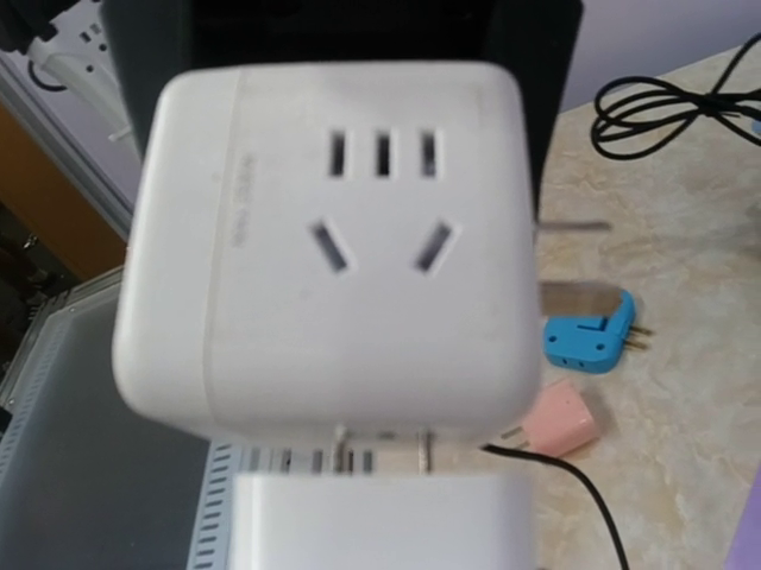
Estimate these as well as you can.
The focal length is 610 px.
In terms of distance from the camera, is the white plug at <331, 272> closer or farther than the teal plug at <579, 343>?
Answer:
Closer.
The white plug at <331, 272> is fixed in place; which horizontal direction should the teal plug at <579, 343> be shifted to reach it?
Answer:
Left.
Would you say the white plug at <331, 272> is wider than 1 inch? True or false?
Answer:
True.
